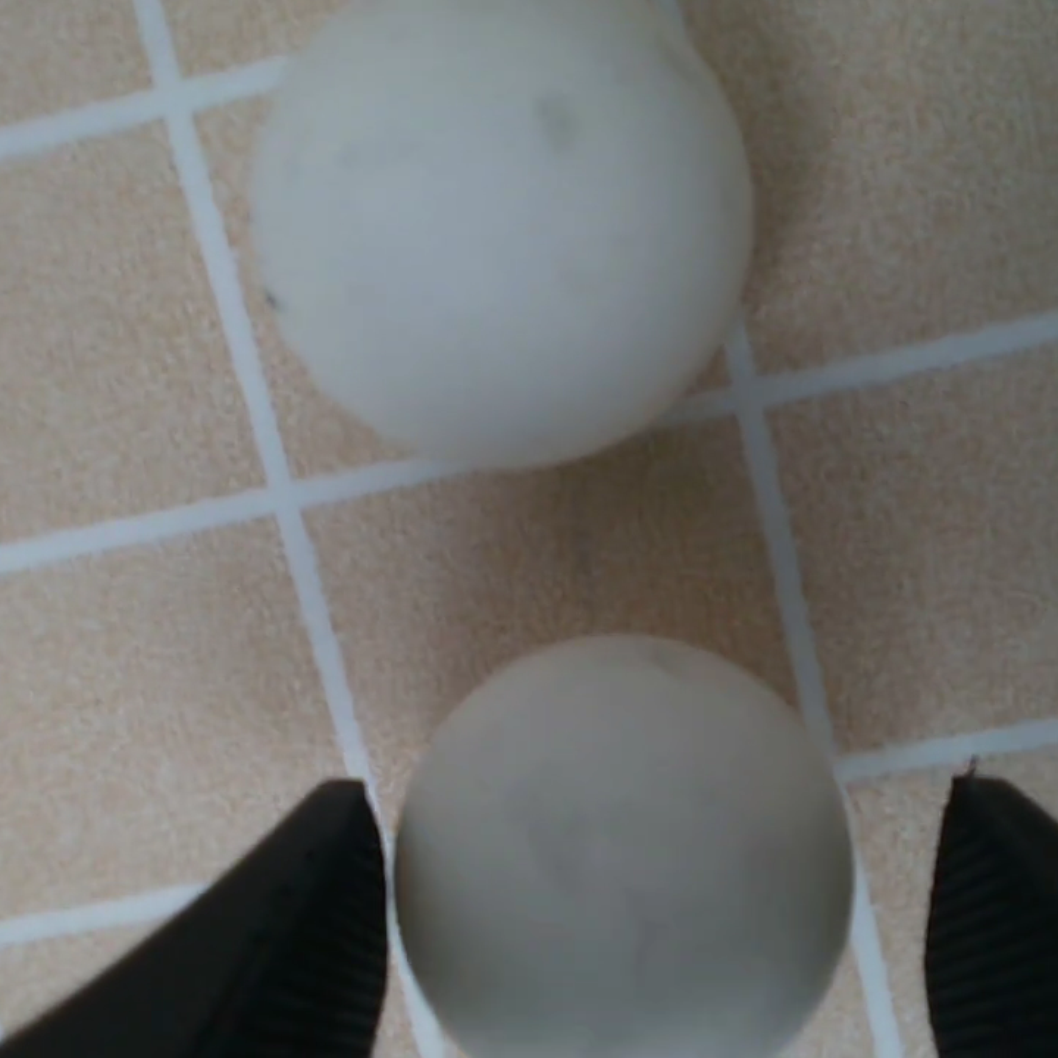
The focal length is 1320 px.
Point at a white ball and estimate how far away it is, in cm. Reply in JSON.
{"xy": [625, 864], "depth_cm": 9.8}
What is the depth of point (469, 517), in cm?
13.2
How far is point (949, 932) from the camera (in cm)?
10.7
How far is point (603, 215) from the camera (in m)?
0.092
